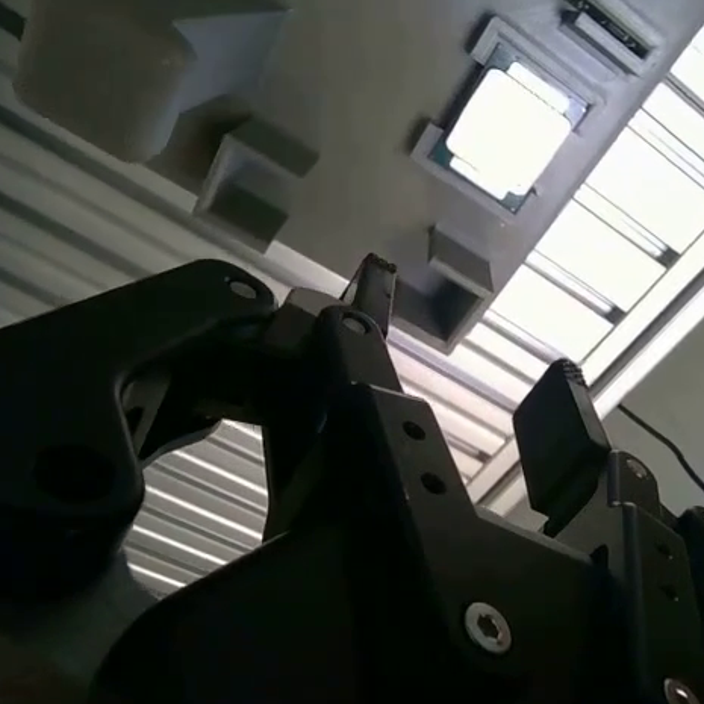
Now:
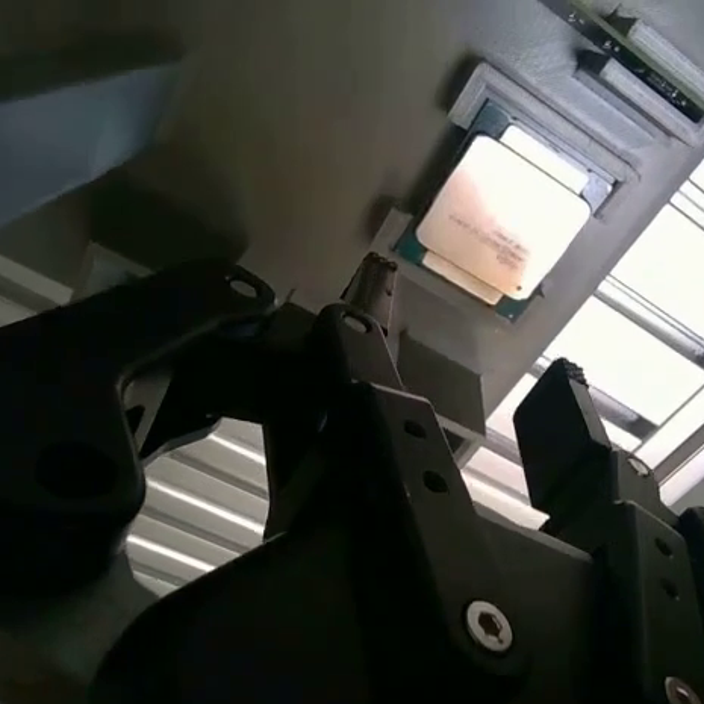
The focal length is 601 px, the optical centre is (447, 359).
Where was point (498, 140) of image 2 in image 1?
[506, 72]
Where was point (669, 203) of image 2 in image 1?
[628, 126]
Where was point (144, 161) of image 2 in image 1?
[249, 88]
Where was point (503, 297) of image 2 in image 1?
[508, 193]
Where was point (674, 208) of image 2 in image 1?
[632, 130]
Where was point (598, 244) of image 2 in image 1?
[577, 154]
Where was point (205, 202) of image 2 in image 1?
[291, 120]
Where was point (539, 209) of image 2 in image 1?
[534, 124]
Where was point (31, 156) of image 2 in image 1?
[220, 57]
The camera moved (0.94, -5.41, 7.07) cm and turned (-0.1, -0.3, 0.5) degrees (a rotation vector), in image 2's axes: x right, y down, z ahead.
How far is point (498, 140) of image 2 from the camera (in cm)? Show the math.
In image 1: (506, 72)
Lens distortion: small
Corrected for the turn = (506, 72) rotated by (0.1, 0.3, -0.5) degrees = (507, 70)
Shift in y = 70 − 140 = -70 px
Pixels from centre = 70 − 359 = -289 px
Depth = (focal length × move down − pixels from centre × move ahead) / shift = (601 × (-5.41) − (-289) × 7.07) / (-70) = (-3251.41 − (-2043.23)) / (-70) = -1208.18 / (-70) = 17.3 cm
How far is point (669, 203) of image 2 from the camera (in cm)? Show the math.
In image 1: (628, 126)
Lens distortion: small
Corrected for the turn = (628, 126) rotated by (0.1, 0.3, -0.5) degrees = (630, 123)
Shift in y = 123 − 203 = -80 px
Pixels from centre = 123 − 359 = -236 px
Depth = (focal length × move down − pixels from centre × move ahead) / shift = (601 × (-5.41) − (-236) × 7.07) / (-80) = (-3251.41 − (-1668.52)) / (-80) = -1582.89 / (-80) = 19.8 cm
